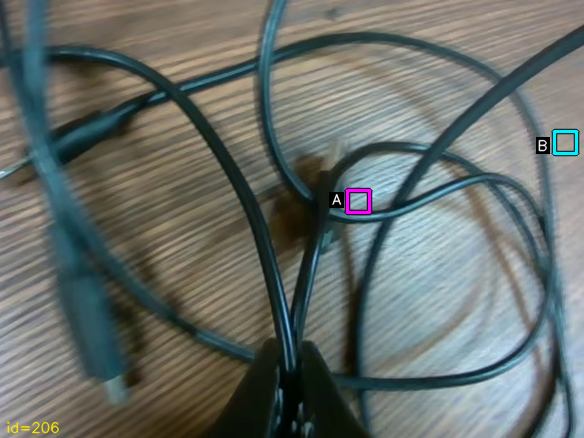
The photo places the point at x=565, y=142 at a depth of 7.4 inches.
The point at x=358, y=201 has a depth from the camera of 5.1 inches.
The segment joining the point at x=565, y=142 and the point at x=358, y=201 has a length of 5.0 inches.
